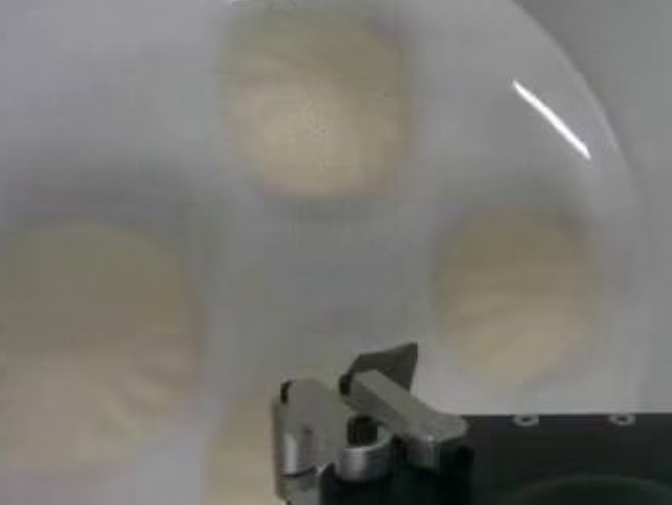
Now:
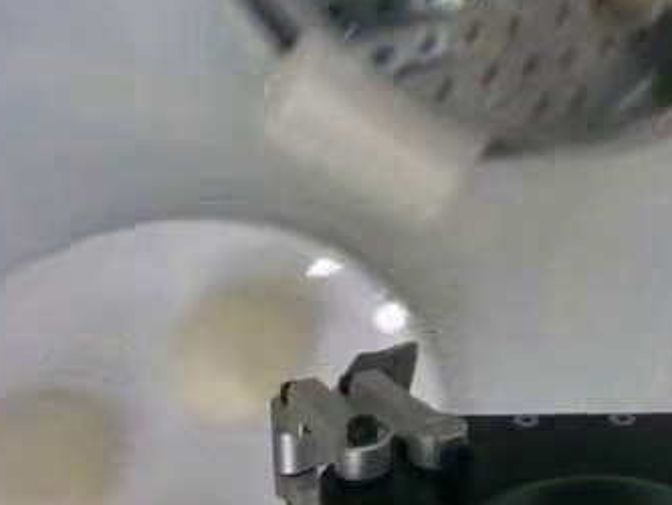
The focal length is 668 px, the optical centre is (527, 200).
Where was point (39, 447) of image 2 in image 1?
[78, 312]
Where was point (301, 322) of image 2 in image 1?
[374, 58]
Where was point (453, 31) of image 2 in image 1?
out of view
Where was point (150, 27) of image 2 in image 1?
out of view
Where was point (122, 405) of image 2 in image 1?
[174, 227]
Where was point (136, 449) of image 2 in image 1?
[219, 286]
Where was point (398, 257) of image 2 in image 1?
out of view
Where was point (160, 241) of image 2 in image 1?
out of view
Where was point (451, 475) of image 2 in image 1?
on the gripper
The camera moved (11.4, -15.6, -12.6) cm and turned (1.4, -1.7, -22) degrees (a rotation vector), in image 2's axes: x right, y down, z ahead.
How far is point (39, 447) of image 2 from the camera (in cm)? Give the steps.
In image 1: (78, 312)
Lens distortion: too large to triangulate
Estimated depth ≈ 37.1 cm
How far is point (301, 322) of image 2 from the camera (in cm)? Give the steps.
In image 1: (374, 58)
Lens distortion: small
With the camera's turn undone = (374, 58) rotated by (-1.4, 1.7, 22) degrees = (455, 33)
Parallax in y = 33 - 322 = -289 px
Pixels from centre = 33 - 200 = -167 px
Depth = (focal length · move down - pixels from centre · move ahead) / parallax = (668 · (-15.6) - (-167) · (-12.6)) / (-289) = (-10420.8 - 2104.2) / (-289) = -12525 / (-289) = 43.3 cm
